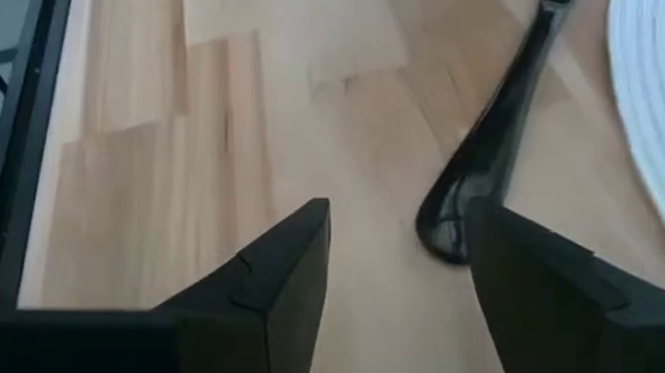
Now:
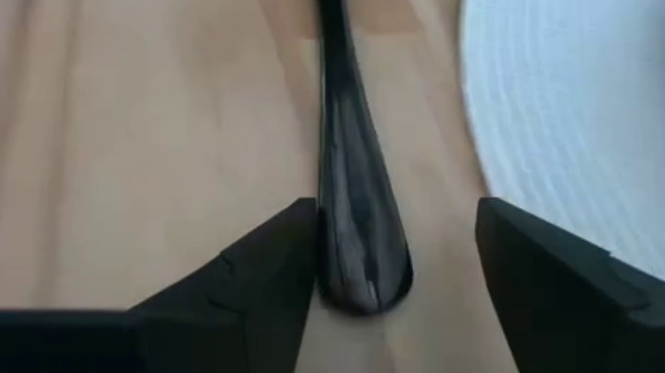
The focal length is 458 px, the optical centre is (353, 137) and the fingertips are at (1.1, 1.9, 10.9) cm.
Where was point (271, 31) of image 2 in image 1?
[429, 125]
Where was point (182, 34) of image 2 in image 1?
[351, 139]
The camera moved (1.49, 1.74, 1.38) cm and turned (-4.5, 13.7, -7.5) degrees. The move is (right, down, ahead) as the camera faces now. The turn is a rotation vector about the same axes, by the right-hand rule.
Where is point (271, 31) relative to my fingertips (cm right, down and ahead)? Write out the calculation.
In image 1: (429, 125)
Lens distortion: small
Without the rotation = (429, 125) rotated by (4.5, -13.7, 7.5) degrees = (322, 92)
Shift in y = 92 - 31 = 61 px
Pixels from centre = 92 - 137 = -45 px
Depth = (focal length * move down - pixels from centre * move ahead) / shift = (458 * 1.74 - (-45) * 1.38) / 61 = (796.92 - (-62.1)) / 61 = 859.02 / 61 = 14.1 cm
Right of the camera = (x - centre x) * depth / focal length = (271 - 353) * 14.1 / 458 = -2.5 cm
Down from the camera = (y - centre y) * depth / focal length = (31 - 137) * 14.1 / 458 = -3.3 cm
Offset = (right, down, depth) - fingertips = (-2.5, -3.3, 14.1) - (1.1, 1.9, 10.9) = (-3.6, -5.2, 3.2) cm
Between the fingers? no
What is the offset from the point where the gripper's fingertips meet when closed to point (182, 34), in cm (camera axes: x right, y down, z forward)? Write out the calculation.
In image 1: (351, 139)
Lens distortion: small
Without the rotation = (351, 139) rotated by (4.5, -13.7, 7.5) degrees = (241, 95)
Shift in y = 95 - 34 = 61 px
Pixels from centre = 95 - 137 = -42 px
Depth = (focal length * move down - pixels from centre * move ahead) / shift = (458 * 1.74 - (-42) * 1.38) / 61 = (796.92 - (-57.96)) / 61 = 854.88 / 61 = 14.0 cm
Right of the camera = (x - centre x) * depth / focal length = (182 - 353) * 14.0 / 458 = -5.2 cm
Down from the camera = (y - centre y) * depth / focal length = (34 - 137) * 14.0 / 458 = -3.1 cm
Offset = (right, down, depth) - fingertips = (-5.2, -3.1, 14.0) - (1.1, 1.9, 10.9) = (-6.3, -5.0, 3.1) cm
Between the fingers? no
